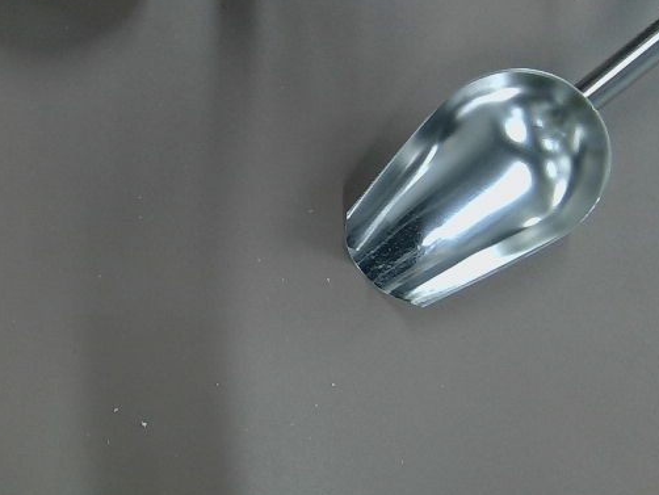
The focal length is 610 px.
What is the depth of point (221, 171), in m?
0.37
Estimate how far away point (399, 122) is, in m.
0.36
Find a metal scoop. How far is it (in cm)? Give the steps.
Location: (478, 189)
Endpoints: (479, 77), (561, 236)
Apparent span = sqrt((561 - 479)**2 + (236 - 77)**2) = 179 px
True span ~ 9.8 cm
Depth = focal length * true span / apparent span = 610 * 9.8 / 179 = 33.4 cm
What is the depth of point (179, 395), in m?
0.37
